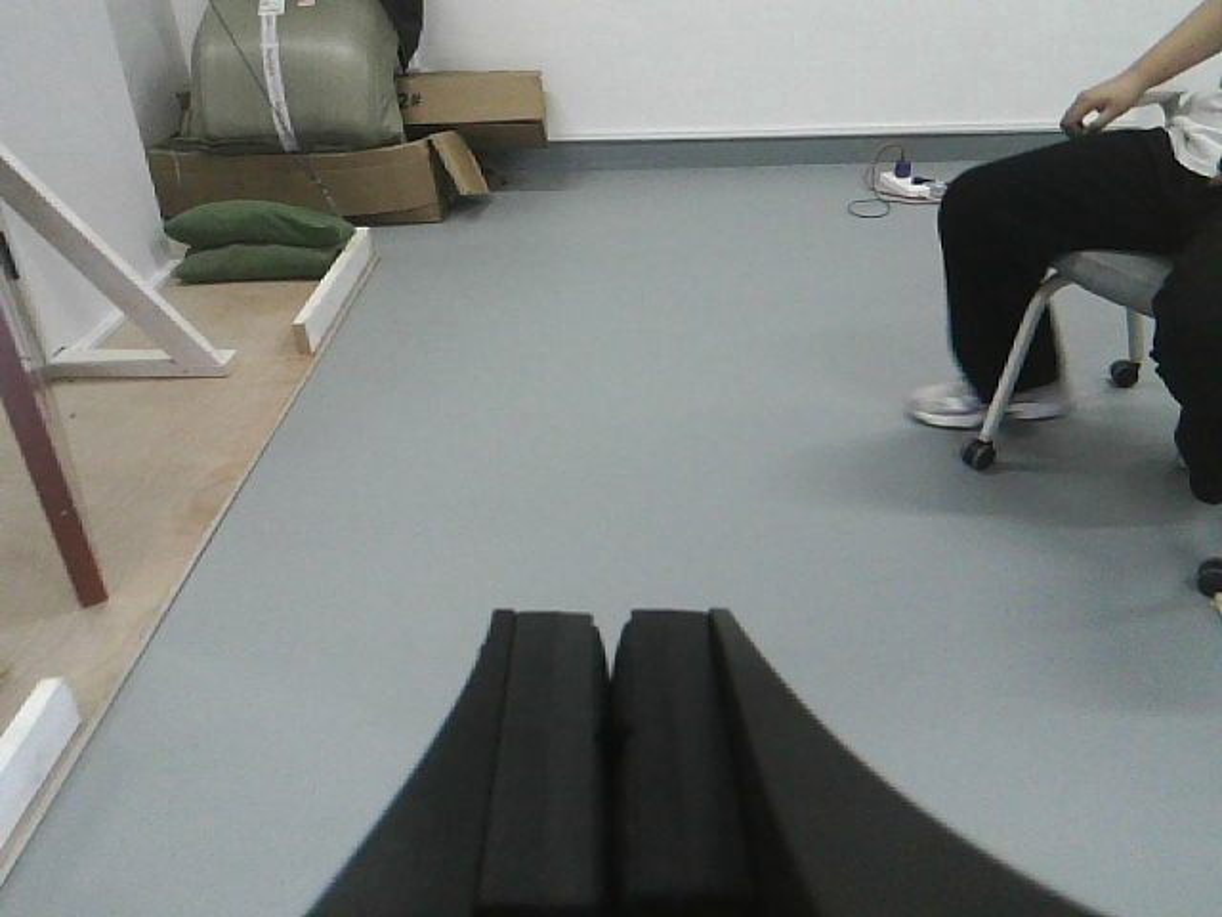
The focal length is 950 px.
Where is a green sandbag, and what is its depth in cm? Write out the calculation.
Location: (218, 224)
Opposite edges: (167, 223), (348, 223)
Size in the image = 348 − 167 = 181 px
Real size ≈ 46.8 cm
Distance = focal length × real size ÷ size in the image = 950 × 46.8 ÷ 181 = 245.6 cm
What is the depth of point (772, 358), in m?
2.18
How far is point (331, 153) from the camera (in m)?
2.88
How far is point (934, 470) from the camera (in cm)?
177.0
